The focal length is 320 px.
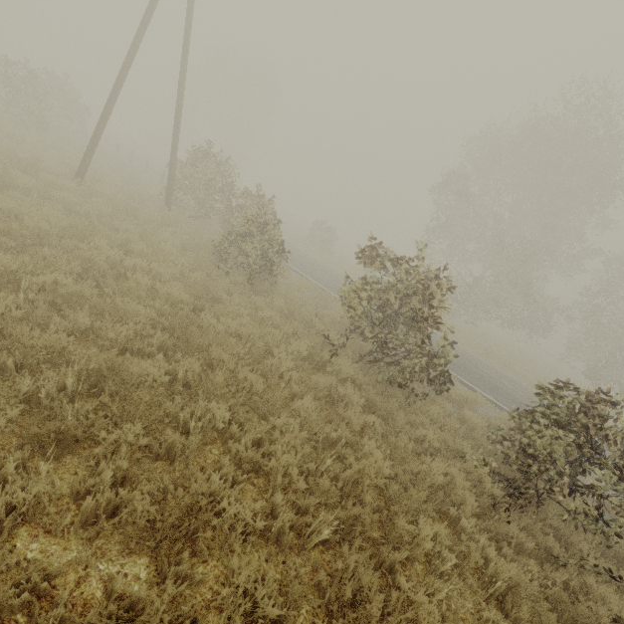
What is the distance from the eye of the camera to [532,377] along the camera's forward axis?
19.4m

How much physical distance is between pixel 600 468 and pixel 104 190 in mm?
16943

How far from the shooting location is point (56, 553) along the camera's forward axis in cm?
261

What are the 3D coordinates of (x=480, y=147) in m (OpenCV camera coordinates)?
(14.16, -13.81, 26.69)

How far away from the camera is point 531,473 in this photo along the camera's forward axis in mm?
5143

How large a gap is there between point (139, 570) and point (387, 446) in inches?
145

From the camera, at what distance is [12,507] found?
2606mm

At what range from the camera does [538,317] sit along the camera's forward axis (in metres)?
24.6

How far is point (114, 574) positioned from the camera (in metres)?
2.66

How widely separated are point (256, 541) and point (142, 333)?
3.95m

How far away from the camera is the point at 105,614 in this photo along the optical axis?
2.26 metres

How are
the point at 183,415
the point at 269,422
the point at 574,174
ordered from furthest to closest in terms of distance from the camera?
the point at 574,174 > the point at 269,422 > the point at 183,415

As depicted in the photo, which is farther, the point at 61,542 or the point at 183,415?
the point at 183,415

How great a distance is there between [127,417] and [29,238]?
567 centimetres

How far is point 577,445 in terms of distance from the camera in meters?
5.00

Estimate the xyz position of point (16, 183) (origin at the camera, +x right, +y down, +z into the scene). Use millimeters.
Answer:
(-7774, -3370, 8432)

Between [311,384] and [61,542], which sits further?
[311,384]

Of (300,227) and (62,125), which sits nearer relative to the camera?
(62,125)

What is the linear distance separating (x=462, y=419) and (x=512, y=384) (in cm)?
814

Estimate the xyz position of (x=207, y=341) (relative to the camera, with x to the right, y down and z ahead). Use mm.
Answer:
(-1765, 508, 5393)

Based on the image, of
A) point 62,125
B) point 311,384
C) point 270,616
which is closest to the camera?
point 270,616

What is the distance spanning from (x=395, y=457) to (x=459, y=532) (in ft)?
4.40

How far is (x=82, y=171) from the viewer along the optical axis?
1189 centimetres
